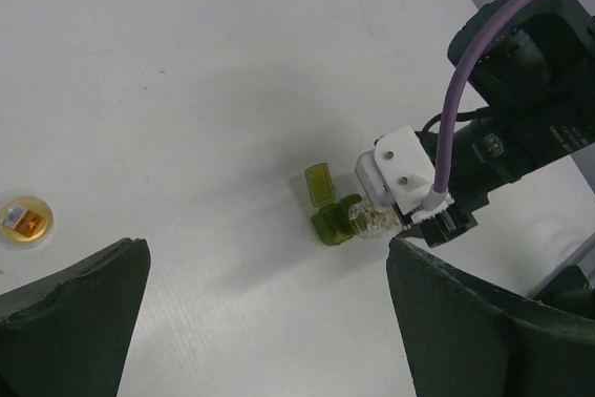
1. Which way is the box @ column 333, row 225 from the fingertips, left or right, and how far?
Right: 6.7 cm.
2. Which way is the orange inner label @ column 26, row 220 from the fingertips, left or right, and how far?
Left: 18.6 cm.
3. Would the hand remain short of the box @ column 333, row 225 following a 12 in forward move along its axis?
No.
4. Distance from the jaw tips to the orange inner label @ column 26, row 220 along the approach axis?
10.4 cm.
